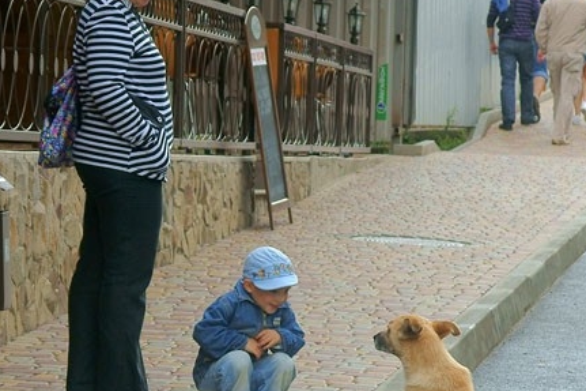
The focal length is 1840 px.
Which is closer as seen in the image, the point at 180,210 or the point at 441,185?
the point at 180,210

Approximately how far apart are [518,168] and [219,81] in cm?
505

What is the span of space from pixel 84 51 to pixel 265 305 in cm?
122

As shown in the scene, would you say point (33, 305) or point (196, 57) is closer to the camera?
point (33, 305)

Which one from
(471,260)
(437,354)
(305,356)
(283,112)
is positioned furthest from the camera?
(283,112)

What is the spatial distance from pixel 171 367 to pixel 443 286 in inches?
117

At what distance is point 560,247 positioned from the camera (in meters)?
13.2

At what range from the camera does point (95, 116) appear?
7268 millimetres

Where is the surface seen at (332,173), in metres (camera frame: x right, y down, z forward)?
(0.38, -0.21, 17.86)

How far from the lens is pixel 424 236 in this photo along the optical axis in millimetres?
14134

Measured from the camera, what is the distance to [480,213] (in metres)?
15.5

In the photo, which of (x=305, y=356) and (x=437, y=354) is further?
(x=305, y=356)

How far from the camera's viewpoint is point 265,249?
7.22 metres

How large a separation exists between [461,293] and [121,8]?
4.42 meters

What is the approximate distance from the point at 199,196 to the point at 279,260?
6.23m

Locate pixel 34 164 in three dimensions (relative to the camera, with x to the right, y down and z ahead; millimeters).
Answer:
(-1411, -170, 10100)

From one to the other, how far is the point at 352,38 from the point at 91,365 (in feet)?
39.6

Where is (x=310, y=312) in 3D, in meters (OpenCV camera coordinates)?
(0.10, 0.67, 10.52)

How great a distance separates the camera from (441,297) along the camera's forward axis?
10953mm

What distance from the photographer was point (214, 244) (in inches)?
539

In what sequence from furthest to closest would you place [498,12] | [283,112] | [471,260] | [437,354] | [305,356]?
[498,12] → [283,112] → [471,260] → [305,356] → [437,354]

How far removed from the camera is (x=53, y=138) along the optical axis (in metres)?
7.25

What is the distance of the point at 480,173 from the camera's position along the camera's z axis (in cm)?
1820
